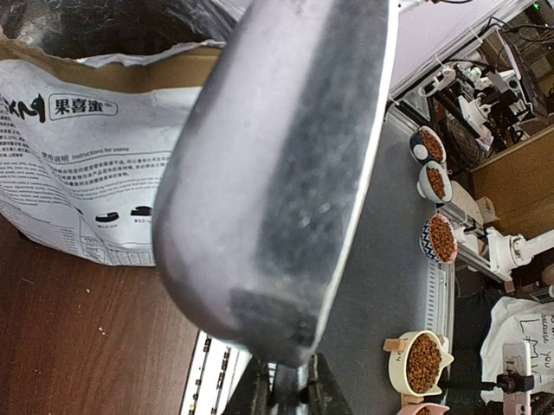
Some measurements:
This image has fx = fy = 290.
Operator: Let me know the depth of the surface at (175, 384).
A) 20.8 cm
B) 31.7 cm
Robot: B)
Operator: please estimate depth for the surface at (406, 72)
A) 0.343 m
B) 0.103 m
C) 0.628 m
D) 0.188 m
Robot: C)
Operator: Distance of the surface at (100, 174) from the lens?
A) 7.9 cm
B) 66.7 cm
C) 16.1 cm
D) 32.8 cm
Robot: C)
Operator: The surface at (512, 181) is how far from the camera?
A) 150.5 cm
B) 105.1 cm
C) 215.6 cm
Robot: C)
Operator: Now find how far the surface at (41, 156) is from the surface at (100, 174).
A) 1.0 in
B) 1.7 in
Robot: B)
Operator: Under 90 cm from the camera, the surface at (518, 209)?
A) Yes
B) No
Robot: B)
